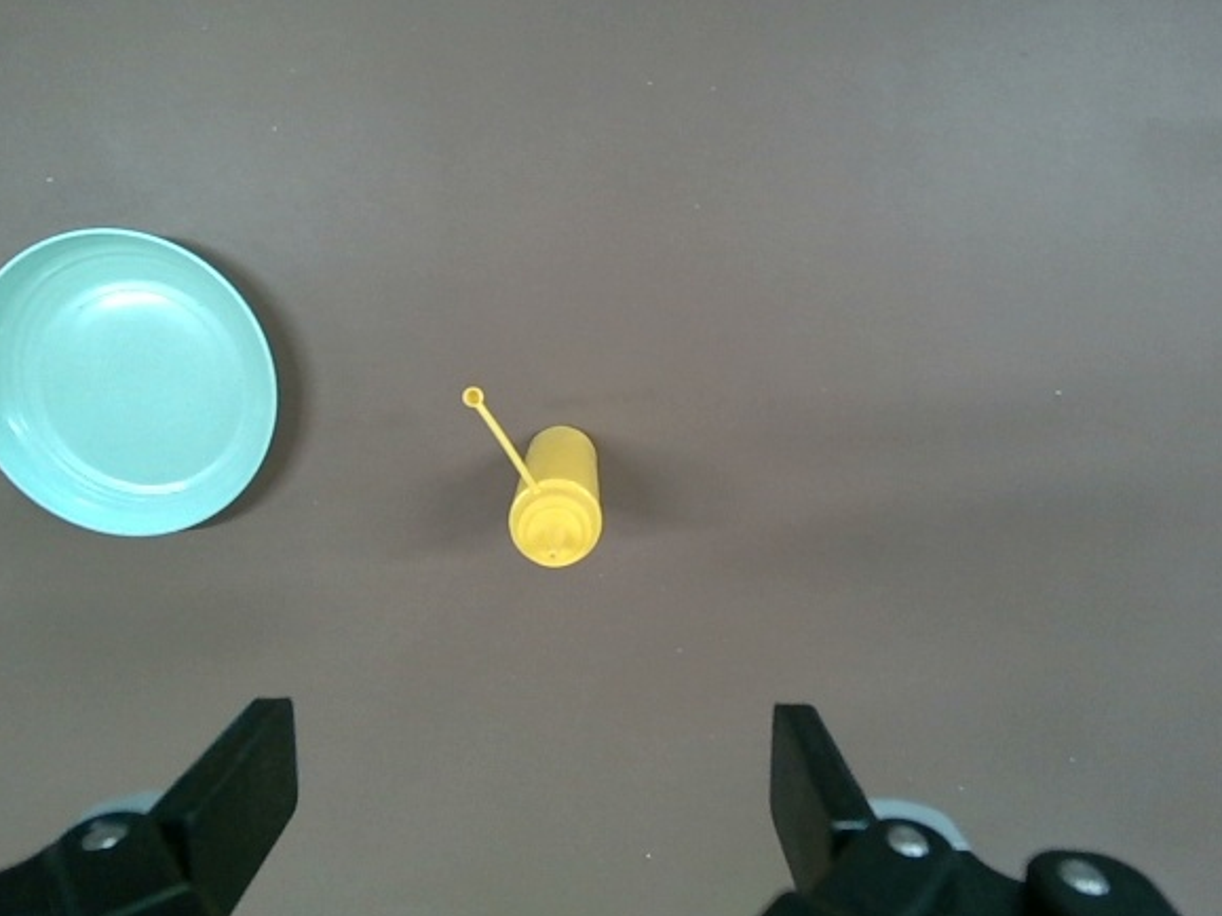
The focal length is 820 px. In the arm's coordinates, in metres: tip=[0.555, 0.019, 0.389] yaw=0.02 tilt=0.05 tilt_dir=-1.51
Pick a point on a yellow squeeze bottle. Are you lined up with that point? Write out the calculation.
Yellow squeeze bottle: pixel (554, 511)
Spot straight below the gripper: (571, 421)
Error right in the image ≈ -0.006 m
Error up in the image ≈ -0.023 m
Image right, in the arm's axes = (cos(yaw), sin(yaw)) = (cos(0.02), sin(0.02)) = (1.000, 0.020)
Image up, in the arm's axes = (-sin(yaw), cos(yaw)) = (-0.020, 1.000)
Move = error right * image right + error up * image up = -0.006 * (1.000, 0.020) + (-0.023) * (-0.020, 1.000) = (-0.006, -0.023) m
Target = tip + move = (0.555, 0.019) + (-0.006, -0.023) = (0.549, -0.004) m
Distance to move = sqrt((-0.006)^2 + (-0.023)^2) = 0.024 m
Lined up (within 0.02 m)? 0.024 >= 0.02, so no
